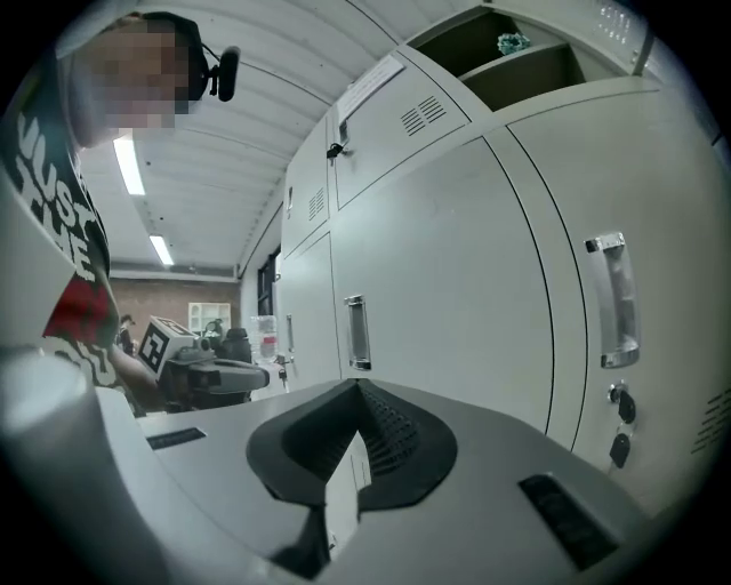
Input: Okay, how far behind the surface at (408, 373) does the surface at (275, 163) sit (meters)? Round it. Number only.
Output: 1.3
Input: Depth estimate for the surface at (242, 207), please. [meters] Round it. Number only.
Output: 2.0
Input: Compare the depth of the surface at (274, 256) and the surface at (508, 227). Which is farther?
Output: surface at (274, 256)
